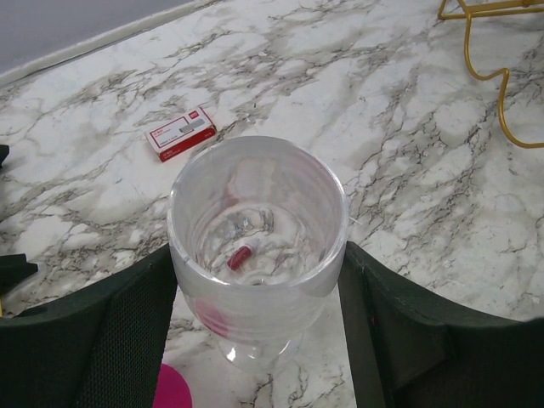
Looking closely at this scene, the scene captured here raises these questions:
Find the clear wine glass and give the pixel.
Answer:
(255, 212)

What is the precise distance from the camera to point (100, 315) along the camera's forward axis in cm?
7.9

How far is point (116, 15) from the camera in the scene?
48.3cm

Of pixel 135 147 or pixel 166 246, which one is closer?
pixel 166 246

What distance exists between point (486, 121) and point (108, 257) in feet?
1.399

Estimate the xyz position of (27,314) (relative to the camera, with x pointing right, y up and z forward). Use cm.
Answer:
(-5.7, -2.4, 7.6)

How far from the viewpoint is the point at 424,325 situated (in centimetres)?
6.5

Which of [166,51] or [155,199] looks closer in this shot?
[155,199]

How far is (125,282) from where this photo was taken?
0.314 feet

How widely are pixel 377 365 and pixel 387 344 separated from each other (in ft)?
0.037

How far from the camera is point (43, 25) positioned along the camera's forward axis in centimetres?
44.7

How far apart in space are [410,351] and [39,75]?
55.5 cm

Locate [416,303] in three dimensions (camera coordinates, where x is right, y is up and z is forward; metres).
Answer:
(0.034, -0.023, 0.080)

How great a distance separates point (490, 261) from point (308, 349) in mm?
181

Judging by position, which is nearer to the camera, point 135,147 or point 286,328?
point 286,328

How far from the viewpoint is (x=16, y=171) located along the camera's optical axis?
369 millimetres

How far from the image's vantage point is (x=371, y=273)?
10.3 cm

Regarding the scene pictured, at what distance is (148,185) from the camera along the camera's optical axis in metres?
0.351
